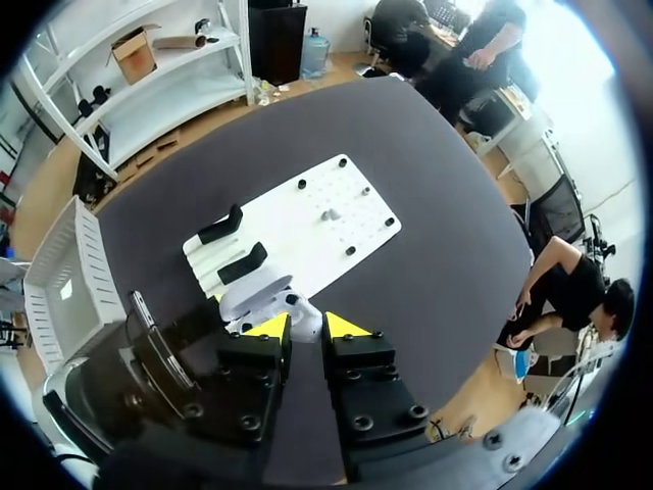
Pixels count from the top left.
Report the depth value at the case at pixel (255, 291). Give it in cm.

About 11.3 cm.

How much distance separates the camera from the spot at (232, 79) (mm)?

About 1175 mm.

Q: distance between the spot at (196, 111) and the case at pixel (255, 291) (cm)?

About 148.0 cm.

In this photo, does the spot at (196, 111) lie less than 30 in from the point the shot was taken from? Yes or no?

No.

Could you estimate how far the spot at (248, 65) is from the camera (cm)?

About 97.8 cm.

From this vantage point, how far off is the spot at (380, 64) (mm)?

About 1577 mm.

